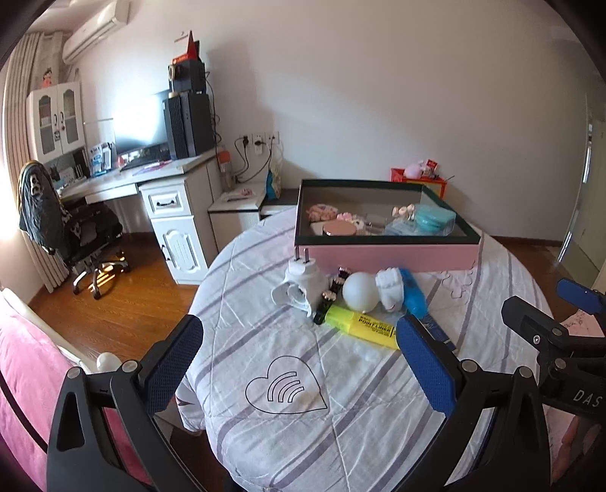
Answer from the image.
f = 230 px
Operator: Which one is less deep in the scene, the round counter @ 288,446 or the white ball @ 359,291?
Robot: That would be the round counter.
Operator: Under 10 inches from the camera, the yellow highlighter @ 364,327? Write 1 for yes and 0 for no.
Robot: 1
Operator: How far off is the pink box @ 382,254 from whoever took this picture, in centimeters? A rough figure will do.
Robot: It's 29 centimeters away.
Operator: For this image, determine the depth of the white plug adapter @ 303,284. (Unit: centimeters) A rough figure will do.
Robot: Approximately 24 centimeters.
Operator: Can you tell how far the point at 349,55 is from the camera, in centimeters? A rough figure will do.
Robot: Around 102 centimeters.
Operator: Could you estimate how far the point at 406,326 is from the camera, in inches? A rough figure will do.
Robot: Its depth is about 4 inches.
